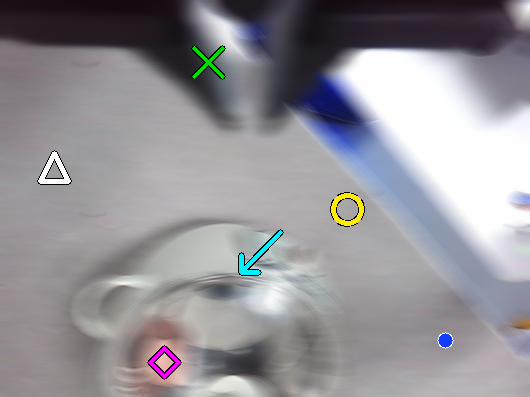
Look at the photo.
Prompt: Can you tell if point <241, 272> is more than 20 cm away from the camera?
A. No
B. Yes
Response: B. Yes

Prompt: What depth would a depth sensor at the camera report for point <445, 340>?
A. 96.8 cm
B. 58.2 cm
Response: B. 58.2 cm

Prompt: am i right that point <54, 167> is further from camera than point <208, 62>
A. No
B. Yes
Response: B. Yes

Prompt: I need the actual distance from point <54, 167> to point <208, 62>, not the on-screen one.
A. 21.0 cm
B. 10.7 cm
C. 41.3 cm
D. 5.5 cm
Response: C. 41.3 cm

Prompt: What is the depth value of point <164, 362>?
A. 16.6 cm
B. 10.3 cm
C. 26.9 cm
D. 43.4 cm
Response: D. 43.4 cm

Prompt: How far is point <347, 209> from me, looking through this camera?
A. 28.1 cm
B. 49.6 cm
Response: B. 49.6 cm

